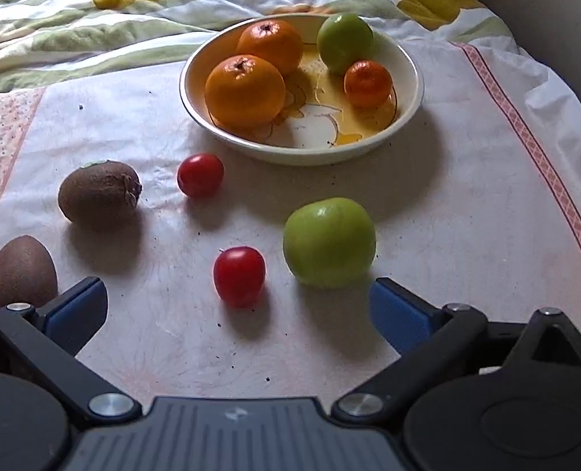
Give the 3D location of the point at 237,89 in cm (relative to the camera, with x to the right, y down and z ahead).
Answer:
(-3.7, -10.5, 29.2)

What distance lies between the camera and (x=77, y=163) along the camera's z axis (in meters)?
0.320

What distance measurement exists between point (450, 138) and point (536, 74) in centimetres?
14.3

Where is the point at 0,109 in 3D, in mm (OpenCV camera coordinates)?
(-313, -131, 367)

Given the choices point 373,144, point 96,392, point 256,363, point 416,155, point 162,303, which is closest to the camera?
point 96,392

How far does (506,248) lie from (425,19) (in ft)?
2.220

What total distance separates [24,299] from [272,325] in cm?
15.1

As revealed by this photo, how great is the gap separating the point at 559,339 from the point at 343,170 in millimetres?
245

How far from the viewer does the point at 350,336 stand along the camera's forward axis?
0.241 m

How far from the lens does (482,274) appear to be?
0.261 m

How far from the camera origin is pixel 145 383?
0.224m

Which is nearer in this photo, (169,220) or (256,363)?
(256,363)

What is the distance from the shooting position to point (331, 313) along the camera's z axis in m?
0.250

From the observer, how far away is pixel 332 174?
310 millimetres

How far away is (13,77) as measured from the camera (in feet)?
2.358

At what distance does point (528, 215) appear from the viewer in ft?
0.935

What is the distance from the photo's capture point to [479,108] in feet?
1.151

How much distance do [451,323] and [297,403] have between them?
4.4 centimetres

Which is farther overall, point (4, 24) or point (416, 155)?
point (4, 24)

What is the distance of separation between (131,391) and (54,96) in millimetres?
320

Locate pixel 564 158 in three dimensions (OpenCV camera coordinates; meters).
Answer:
(0.243, -0.057, 0.312)

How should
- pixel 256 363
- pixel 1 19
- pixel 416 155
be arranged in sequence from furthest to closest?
pixel 1 19 → pixel 416 155 → pixel 256 363

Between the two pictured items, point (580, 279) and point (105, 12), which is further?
point (105, 12)
